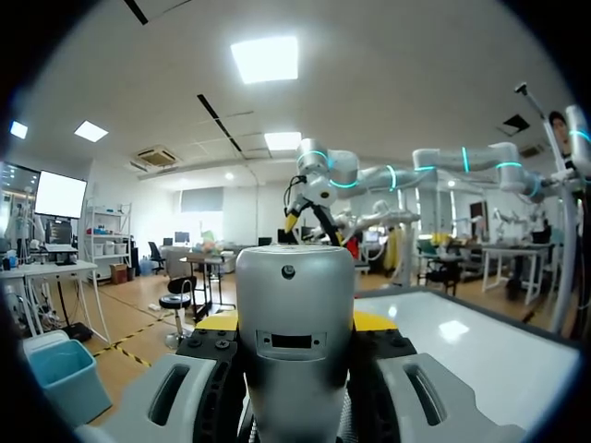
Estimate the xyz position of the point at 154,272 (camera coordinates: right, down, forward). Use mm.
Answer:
(-3701, 1131, 3886)

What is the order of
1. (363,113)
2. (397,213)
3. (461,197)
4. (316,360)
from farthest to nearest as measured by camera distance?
(461,197)
(363,113)
(397,213)
(316,360)

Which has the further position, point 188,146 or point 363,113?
point 188,146

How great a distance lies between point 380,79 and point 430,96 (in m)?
0.73

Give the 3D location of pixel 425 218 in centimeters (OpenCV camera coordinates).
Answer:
(335.6, -27.2, 447.7)

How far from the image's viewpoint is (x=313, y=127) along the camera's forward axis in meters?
2.75

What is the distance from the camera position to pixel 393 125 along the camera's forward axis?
2.48 metres

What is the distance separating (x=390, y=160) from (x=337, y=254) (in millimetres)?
4412

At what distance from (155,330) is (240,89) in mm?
2797

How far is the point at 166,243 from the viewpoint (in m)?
4.37

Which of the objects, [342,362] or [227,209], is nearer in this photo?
[342,362]

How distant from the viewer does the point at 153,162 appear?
10.531ft

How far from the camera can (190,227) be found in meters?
4.58

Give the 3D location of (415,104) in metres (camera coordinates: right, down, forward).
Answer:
(1.507, -1.622, 1.851)

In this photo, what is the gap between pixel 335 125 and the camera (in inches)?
104.30

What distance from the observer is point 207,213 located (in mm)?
4659

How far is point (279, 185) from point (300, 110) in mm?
2711

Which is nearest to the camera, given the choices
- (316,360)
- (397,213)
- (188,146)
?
(316,360)

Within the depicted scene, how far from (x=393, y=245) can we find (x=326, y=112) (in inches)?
126.52

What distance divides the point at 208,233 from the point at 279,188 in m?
3.03

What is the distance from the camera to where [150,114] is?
1738 mm

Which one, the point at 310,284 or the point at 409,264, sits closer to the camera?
the point at 310,284

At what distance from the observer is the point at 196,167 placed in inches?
149.17
